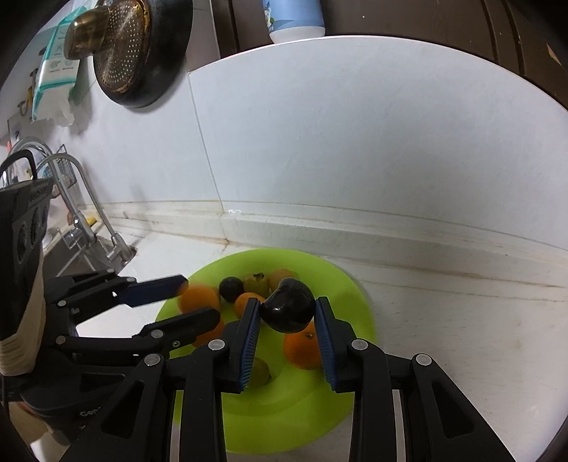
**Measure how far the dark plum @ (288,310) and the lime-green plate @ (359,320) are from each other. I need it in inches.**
As the crow flies, the dark plum @ (288,310) to the lime-green plate @ (359,320) is 3.7 inches.

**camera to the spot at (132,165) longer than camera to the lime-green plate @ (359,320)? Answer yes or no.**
Yes

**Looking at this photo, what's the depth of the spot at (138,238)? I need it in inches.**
The picture puts the spot at (138,238) at a depth of 14.9 inches.

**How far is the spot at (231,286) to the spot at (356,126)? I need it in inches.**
As the crow flies, the spot at (231,286) to the spot at (356,126) is 7.7 inches.

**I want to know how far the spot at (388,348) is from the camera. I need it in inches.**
In this image, the depth of the spot at (388,348) is roughly 6.5 inches.

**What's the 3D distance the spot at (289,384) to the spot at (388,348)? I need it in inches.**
The actual distance between the spot at (289,384) and the spot at (388,348) is close to 3.6 inches.

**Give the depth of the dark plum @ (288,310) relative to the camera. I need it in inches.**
The depth of the dark plum @ (288,310) is 4.3 inches.

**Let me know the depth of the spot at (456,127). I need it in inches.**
The spot at (456,127) sits 5.1 inches from the camera.

